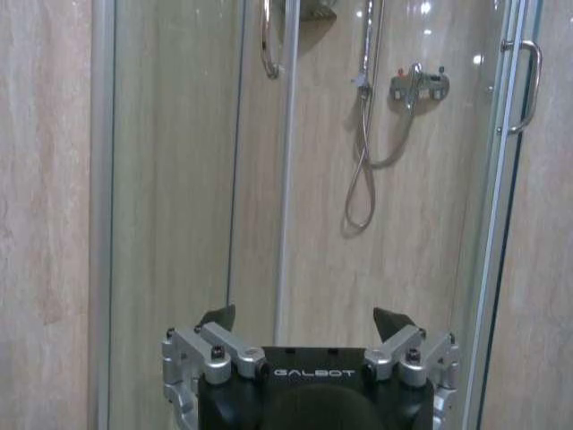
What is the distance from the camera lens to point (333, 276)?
1254 mm

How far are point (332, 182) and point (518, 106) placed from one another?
69.4 centimetres

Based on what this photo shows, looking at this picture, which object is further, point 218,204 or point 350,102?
point 350,102

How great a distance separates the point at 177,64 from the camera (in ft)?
2.695

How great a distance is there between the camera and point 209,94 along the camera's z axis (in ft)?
3.089

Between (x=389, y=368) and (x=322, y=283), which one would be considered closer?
(x=389, y=368)

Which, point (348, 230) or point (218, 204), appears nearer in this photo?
point (218, 204)

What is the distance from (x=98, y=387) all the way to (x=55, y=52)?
0.574 m

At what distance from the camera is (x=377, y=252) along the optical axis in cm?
117.6

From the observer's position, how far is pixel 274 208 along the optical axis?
1.349 m

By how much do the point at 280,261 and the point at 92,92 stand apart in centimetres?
83.4

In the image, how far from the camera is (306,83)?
4.352 ft

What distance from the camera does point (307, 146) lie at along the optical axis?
1.316 metres

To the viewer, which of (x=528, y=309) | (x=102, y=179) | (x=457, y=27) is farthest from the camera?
(x=457, y=27)

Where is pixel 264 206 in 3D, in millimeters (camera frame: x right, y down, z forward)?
(-116, -41, 1286)

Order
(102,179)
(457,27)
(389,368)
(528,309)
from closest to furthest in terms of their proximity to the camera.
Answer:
(389,368) < (102,179) < (528,309) < (457,27)

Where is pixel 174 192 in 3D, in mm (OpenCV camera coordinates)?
(-343, -59, 856)

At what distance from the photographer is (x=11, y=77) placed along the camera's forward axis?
538mm

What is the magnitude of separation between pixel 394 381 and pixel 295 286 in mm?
1223

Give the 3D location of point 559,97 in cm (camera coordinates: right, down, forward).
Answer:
(86.7, -29.5, 93.8)

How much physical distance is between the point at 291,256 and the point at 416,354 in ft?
3.959

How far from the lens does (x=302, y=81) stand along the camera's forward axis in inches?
51.70

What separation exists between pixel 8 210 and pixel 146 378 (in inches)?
17.24
